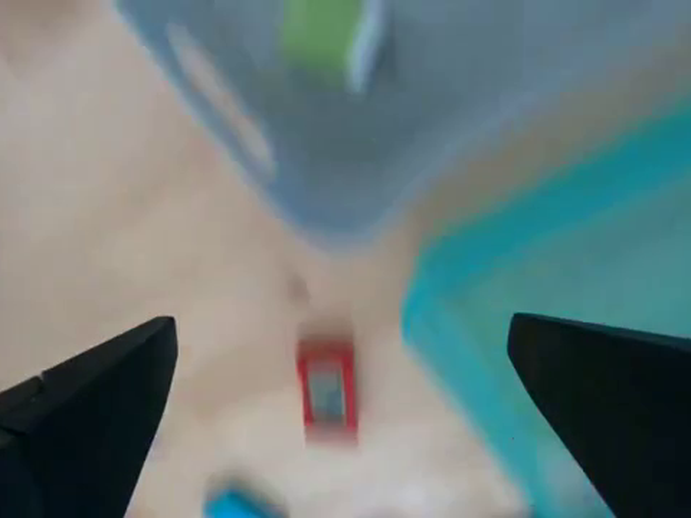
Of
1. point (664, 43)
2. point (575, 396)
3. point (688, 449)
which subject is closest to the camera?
point (688, 449)

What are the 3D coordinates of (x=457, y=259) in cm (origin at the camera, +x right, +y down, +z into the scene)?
(5.9, 0.0, 25.7)

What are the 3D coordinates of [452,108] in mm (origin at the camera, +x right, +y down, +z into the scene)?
(49, -70, 221)

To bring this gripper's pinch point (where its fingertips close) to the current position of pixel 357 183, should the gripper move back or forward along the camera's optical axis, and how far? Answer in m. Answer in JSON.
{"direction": "forward", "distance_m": 0.131}

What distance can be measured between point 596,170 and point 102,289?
28.4cm

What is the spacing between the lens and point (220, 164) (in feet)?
0.79

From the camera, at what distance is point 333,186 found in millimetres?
242

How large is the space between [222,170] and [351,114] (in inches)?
2.91

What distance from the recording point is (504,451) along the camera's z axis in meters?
0.32

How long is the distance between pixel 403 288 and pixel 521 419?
4.79 inches

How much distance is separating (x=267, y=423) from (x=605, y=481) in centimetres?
27.2

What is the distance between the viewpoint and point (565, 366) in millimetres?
92

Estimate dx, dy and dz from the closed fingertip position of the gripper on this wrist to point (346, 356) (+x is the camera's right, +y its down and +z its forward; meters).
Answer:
(-0.001, 0.042, 0.180)

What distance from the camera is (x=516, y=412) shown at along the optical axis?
0.30 meters

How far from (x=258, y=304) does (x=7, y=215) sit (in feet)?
0.53

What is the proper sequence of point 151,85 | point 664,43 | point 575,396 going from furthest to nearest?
point 151,85
point 664,43
point 575,396

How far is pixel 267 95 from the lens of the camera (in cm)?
22.4

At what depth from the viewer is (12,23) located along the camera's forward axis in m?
0.21

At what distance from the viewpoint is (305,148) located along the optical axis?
234mm

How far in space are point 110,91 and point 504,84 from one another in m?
0.19

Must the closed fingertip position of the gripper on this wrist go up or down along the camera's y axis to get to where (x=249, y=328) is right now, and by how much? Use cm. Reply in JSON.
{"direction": "down", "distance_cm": 2.5}

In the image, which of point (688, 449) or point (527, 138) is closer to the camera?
point (688, 449)

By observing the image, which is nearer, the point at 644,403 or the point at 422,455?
the point at 644,403

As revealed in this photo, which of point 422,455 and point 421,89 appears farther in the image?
point 422,455

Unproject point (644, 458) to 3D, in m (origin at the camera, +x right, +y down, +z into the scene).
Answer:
(0.046, 0.031, 0.076)

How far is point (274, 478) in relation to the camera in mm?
350

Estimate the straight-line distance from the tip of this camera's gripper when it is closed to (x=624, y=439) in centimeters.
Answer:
5.5
